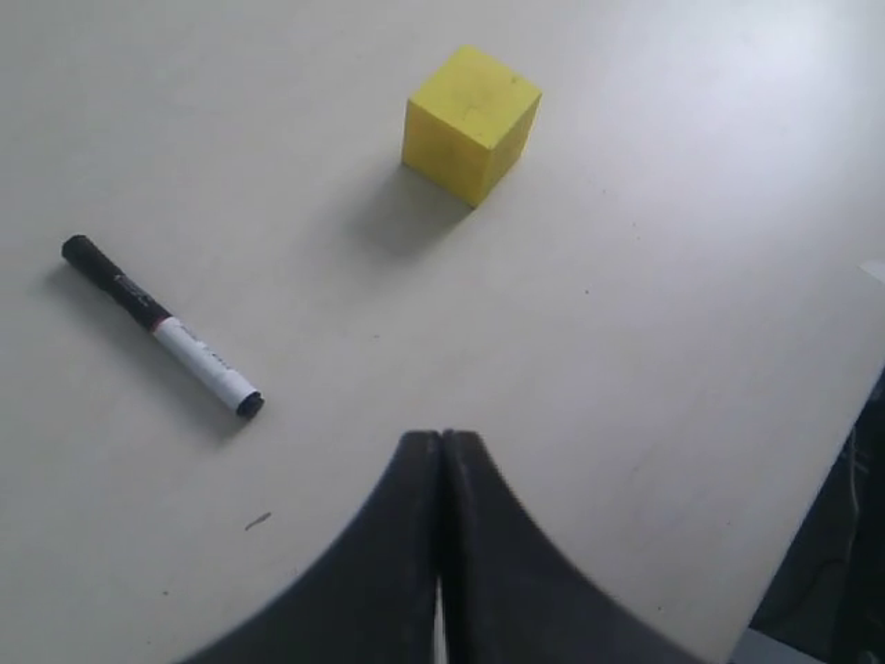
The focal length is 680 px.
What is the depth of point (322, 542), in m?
0.337
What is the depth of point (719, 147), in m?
0.474
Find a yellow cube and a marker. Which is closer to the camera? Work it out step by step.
Yellow cube: pixel (472, 111), depth ≈ 38.8 cm
Marker: pixel (228, 386), depth ≈ 35.2 cm
Compare the depths: 35.2 < 38.8
Answer: marker
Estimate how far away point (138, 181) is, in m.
0.423
